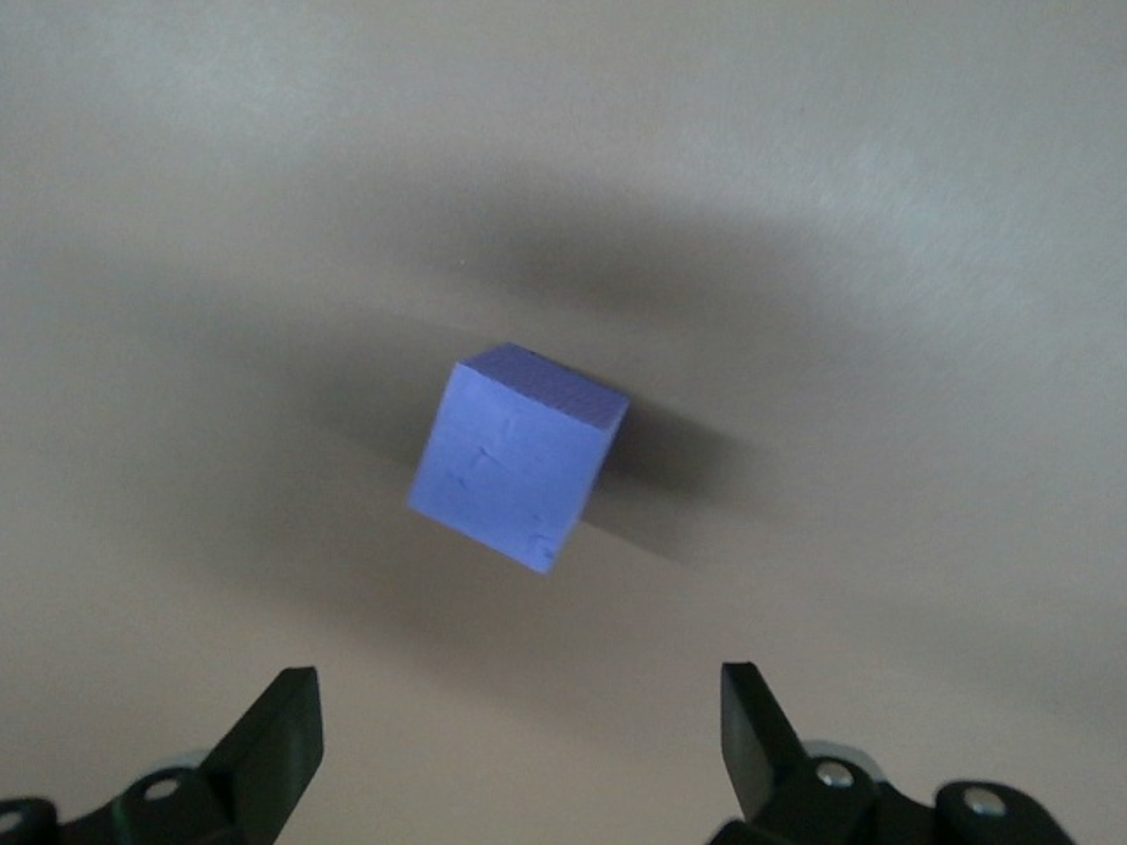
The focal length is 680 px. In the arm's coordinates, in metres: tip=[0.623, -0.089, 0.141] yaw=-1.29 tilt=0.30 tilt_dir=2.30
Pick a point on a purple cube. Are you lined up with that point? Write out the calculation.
Purple cube: pixel (522, 432)
Spot straight below the gripper: (630, 481)
Offset right in the image ~ -0.030 m
Offset up in the image ~ 0.036 m
Image right, in the arm's axes = (cos(yaw), sin(yaw)) = (cos(-1.29), sin(-1.29)) = (0.277, -0.961)
Image up, in the arm's axes = (-sin(yaw), cos(yaw)) = (0.961, 0.277)
Move = offset right * image right + offset up * image up = -0.030 * (0.277, -0.961) + 0.036 * (0.961, 0.277) = (0.026, 0.039) m
Goal = tip + move = (0.623, -0.089) + (0.026, 0.039) = (0.649, -0.050) m
Distance to move = sqrt(0.026**2 + 0.039**2) = 0.047 m
Lined up (within 0.02 m)? 0.047 >= 0.02, so no
